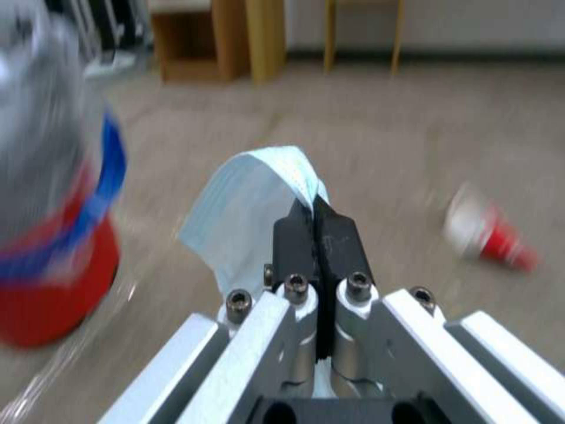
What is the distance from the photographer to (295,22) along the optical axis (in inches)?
67.90

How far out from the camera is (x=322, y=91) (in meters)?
1.36

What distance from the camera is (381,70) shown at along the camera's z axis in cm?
153.5

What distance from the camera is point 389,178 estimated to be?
2.587 feet

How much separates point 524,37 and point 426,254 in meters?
1.32

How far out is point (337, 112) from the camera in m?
1.15

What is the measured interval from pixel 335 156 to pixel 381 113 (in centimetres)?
34.8

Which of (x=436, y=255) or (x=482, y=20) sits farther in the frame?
(x=482, y=20)

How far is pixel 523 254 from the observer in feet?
1.76

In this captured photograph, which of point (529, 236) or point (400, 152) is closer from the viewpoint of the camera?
point (529, 236)

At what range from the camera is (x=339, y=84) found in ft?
4.63

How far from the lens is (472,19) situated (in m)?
1.39

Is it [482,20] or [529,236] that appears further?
[482,20]

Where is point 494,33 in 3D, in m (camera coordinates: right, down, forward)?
(1.016, -0.643, 1.374)

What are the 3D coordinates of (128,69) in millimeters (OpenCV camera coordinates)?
(-1111, -763, 2040)

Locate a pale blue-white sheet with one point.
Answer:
(248, 205)

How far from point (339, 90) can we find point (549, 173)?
2.700 ft

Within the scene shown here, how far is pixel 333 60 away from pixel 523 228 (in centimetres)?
127.9
